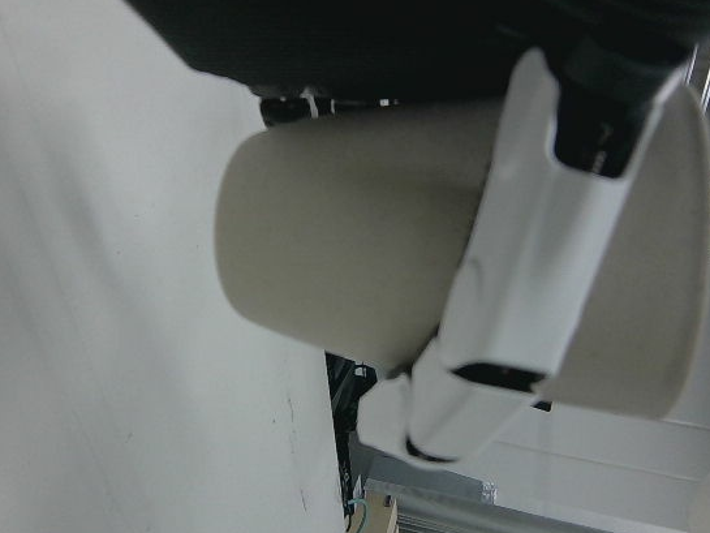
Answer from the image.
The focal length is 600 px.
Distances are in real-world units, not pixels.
From pixel (130, 41) to pixel (507, 372) it is 38.1 centimeters.
Pixel (1, 506) appears at a camera distance of 34.0 centimeters.
The segment joining pixel (1, 506) and pixel (459, 193) has a length of 35.2 centimeters.
The distance from the camera to pixel (130, 41) is 38.8 centimeters.
